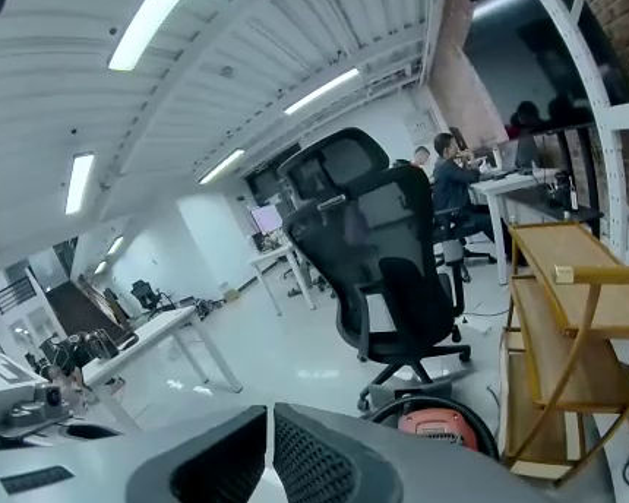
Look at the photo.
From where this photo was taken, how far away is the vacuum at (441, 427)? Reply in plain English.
Close to 42 cm.

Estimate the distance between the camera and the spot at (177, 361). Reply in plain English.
The camera is 227 cm from the spot at (177, 361).

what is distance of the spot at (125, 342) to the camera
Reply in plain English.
It's about 96 cm away.

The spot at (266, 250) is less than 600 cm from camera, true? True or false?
true

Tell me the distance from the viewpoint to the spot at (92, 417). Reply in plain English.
The depth is 138 cm.

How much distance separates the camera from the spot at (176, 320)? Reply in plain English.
Somewhere near 119 cm.

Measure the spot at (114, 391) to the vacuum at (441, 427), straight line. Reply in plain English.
Somewhere around 372 cm.

